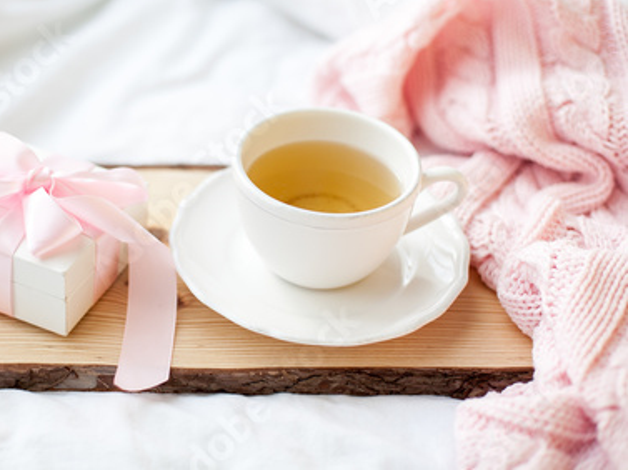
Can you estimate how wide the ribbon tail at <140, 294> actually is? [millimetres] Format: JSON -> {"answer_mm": 25}
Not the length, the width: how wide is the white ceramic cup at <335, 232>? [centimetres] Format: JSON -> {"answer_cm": 9.0}
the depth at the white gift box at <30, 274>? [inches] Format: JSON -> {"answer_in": 23.9}
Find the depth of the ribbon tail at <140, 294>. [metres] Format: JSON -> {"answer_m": 0.643}
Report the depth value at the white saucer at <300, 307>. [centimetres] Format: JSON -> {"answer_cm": 62.8}
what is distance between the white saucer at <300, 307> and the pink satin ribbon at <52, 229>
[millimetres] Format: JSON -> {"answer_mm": 135}
